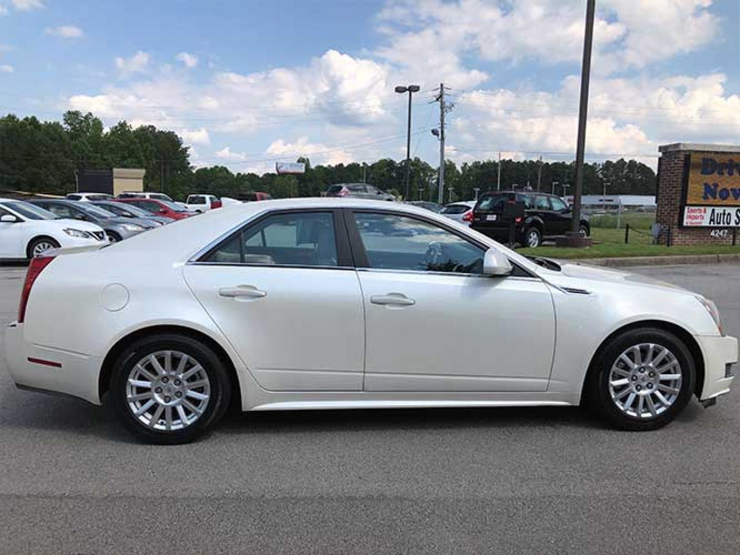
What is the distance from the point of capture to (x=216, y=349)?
3969 mm

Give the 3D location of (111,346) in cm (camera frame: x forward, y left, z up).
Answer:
(388, 159, -43)

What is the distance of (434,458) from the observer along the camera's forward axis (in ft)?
12.5

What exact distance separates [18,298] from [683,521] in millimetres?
9423

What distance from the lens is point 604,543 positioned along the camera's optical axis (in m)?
2.88

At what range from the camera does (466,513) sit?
3.15m

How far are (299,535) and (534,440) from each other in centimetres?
181

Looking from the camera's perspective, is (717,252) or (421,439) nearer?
(421,439)

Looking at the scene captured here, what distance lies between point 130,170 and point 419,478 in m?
75.9

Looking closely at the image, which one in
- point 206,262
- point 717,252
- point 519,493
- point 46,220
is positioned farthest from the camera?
point 717,252

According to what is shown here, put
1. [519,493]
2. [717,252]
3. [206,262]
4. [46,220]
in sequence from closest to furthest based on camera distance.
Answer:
1. [519,493]
2. [206,262]
3. [46,220]
4. [717,252]

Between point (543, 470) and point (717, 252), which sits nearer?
point (543, 470)

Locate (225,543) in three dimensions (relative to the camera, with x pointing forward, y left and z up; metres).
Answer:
(2.86, 0.66, -1.21)

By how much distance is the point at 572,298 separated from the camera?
4.09m

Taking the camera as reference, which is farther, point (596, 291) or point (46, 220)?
point (46, 220)

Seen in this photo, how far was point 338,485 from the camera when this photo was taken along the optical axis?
3.45 metres

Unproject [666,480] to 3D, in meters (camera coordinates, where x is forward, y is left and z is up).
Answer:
(3.52, -1.66, -1.14)

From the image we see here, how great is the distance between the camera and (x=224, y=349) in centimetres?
392

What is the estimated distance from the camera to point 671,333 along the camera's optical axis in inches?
166

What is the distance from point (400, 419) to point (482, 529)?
1.51 metres

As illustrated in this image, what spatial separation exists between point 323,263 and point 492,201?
15.5 m

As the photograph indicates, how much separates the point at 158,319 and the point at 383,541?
191 cm

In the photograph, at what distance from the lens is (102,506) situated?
319 centimetres
